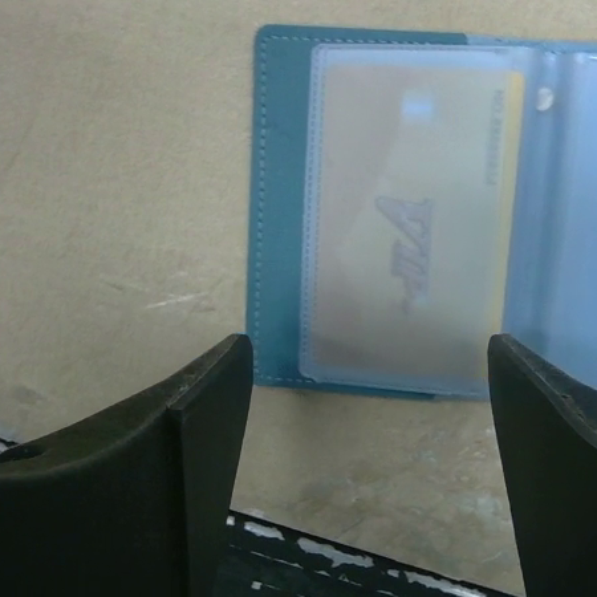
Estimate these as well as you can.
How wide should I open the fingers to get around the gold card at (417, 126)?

about 58 mm

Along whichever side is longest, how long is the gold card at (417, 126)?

about 93 mm

